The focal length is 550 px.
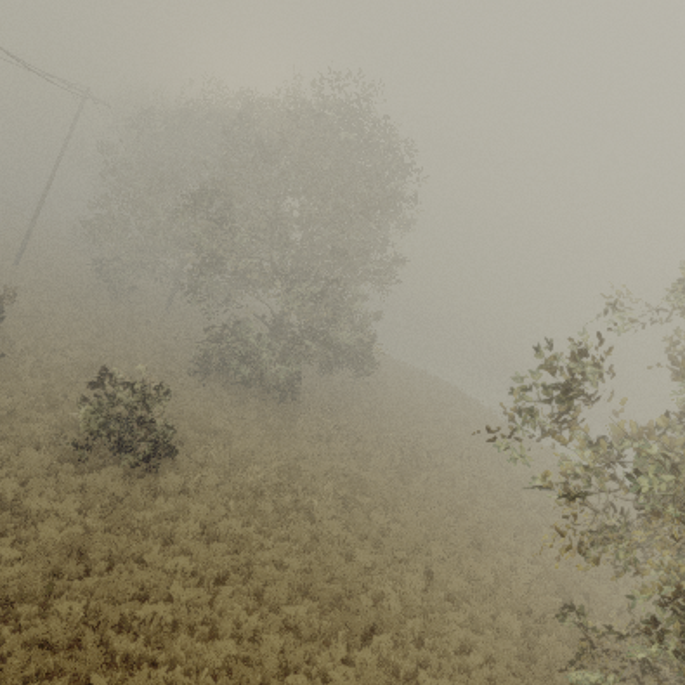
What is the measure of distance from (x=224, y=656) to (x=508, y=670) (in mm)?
6417

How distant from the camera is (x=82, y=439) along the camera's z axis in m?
16.9

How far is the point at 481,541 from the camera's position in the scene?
62.8 feet

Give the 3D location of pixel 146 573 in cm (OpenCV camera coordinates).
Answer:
(-403, 484, 1203)

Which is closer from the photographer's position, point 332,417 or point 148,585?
point 148,585

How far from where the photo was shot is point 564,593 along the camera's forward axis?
16885mm

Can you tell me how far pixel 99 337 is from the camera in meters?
28.1

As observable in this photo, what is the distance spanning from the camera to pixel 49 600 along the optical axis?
36.1 feet

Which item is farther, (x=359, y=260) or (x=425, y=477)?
(x=359, y=260)

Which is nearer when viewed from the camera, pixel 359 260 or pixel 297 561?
pixel 297 561

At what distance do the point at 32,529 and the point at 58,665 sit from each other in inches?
144

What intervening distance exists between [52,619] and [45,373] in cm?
1355

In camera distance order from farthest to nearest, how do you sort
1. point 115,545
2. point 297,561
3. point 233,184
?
point 233,184
point 297,561
point 115,545

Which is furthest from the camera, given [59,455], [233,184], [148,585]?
[233,184]

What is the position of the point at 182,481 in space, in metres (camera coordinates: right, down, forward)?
(-4.39, 3.90, 16.02)

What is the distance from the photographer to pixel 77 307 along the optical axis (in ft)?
105

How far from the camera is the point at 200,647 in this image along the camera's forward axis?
10.7 m

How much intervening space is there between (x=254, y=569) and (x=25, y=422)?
8978 mm

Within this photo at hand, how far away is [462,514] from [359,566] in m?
6.97

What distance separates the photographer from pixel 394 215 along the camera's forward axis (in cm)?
2575

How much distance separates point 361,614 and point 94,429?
8440mm
